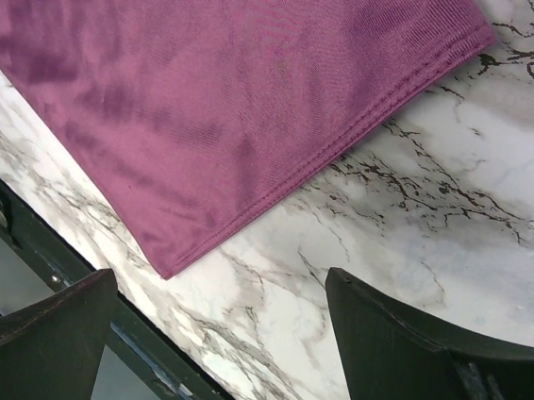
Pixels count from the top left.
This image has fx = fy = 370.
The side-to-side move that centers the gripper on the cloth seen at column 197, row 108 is 0.5 in left.
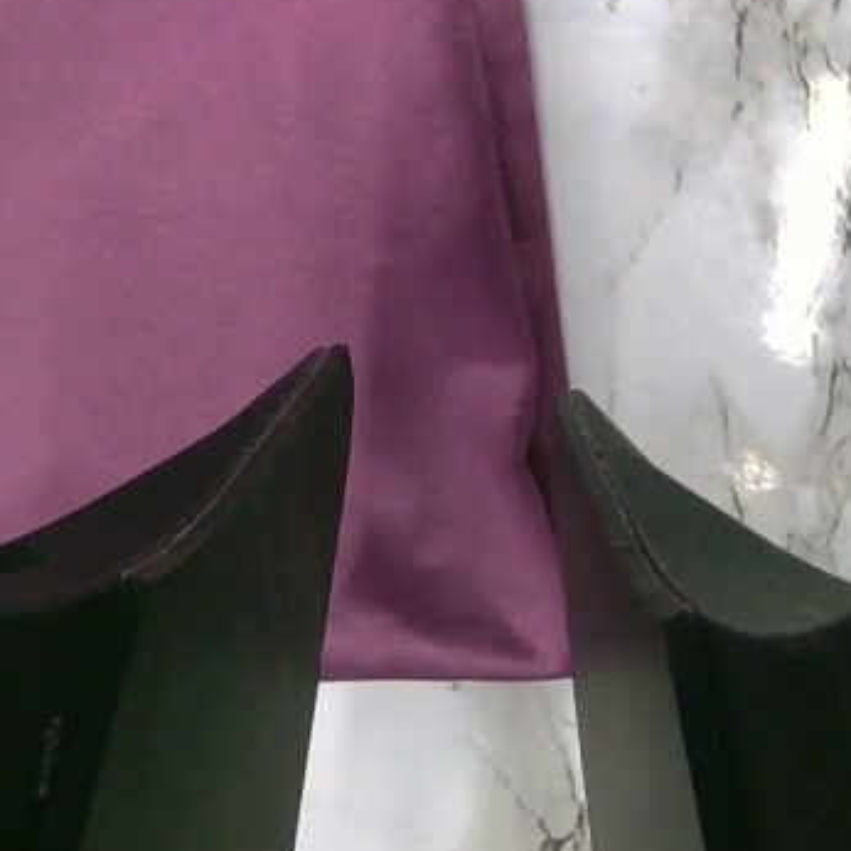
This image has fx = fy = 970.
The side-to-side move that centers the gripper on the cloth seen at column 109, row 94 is 2.2 in left.
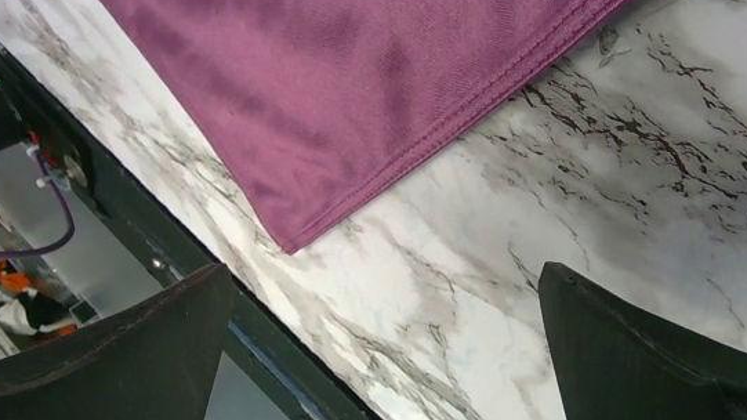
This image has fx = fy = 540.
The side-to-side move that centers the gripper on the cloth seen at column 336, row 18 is 0.6 in left.
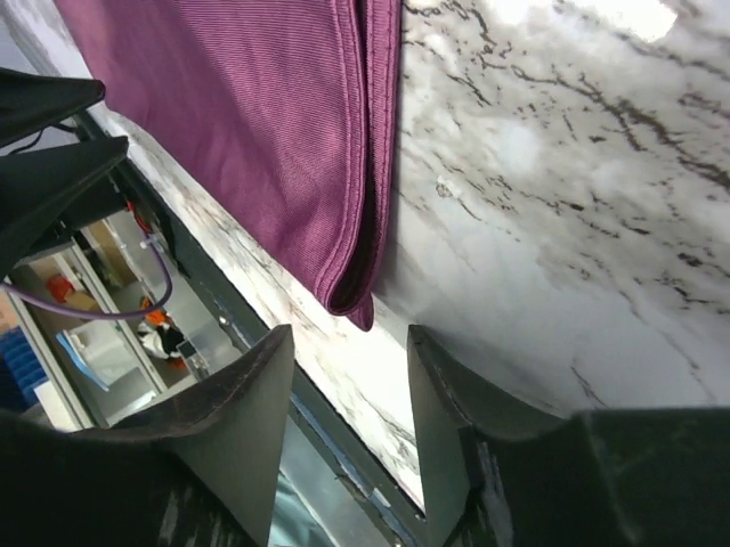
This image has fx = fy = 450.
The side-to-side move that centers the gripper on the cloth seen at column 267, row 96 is 0.9 in left.
